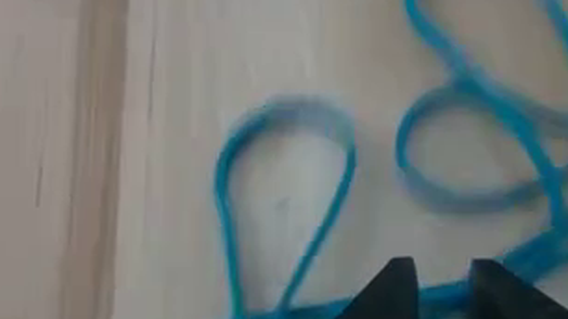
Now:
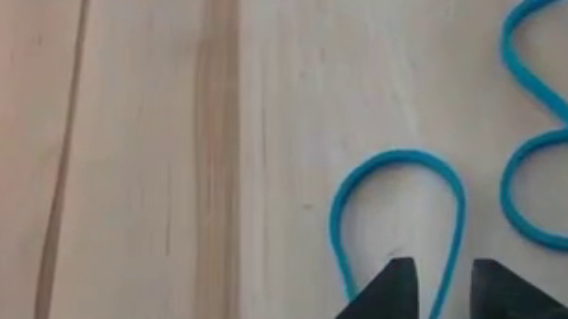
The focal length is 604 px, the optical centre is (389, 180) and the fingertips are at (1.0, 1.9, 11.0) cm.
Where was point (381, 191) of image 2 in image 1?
[272, 145]
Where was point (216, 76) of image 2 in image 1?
[104, 7]
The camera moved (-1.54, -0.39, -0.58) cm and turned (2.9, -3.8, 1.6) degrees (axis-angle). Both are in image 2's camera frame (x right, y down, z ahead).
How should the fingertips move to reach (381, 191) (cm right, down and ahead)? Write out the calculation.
Same point in image 1: (272, 145)
Lens distortion: small
Without the rotation = (272, 145) rotated by (-2.9, 3.8, -1.6) degrees = (313, 179)
Disparity in x = 313 - 381 = -68 px
Pixels from centre = 313 - 389 = -76 px
Depth = (focal length * move right - pixels from centre * move ahead) / disparity = (604 * (-1.54) - (-76) * (-0.58)) / (-68) = (-930.16 - 44.08) / (-68) = -974.24 / (-68) = 14.3 cm
Right of the camera = (x - centre x) * depth / focal length = (381 - 389) * 14.3 / 604 = -0.2 cm
Down from the camera = (y - centre y) * depth / focal length = (191 - 180) * 14.3 / 604 = 0.3 cm
From the fingertips = (right, down, depth) - fingertips = (-0.2, 0.3, 14.3) - (1.0, 1.9, 11.0) = (-1.2, -1.6, 3.3) cm
Between the fingers? no
